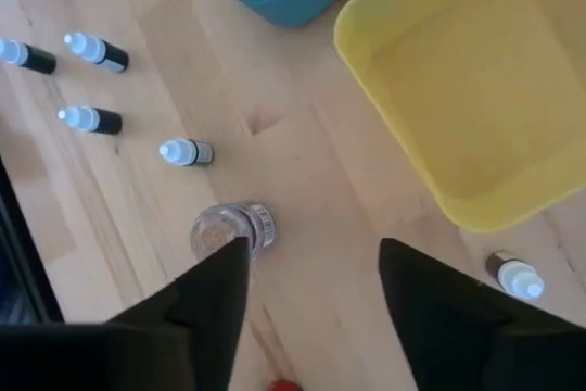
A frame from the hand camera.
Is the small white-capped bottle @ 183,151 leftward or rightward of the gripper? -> Left
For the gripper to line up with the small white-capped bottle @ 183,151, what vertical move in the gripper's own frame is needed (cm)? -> 0.1 centimetres up
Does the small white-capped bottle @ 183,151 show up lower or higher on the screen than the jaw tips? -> Higher
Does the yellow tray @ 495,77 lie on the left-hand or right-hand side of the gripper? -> Right
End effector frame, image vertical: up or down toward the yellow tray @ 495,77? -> Up
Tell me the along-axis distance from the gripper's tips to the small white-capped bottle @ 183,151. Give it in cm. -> 12.7 centimetres
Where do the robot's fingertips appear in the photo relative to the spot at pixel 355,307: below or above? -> Above
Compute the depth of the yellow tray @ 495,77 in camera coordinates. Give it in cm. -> 20.7 centimetres
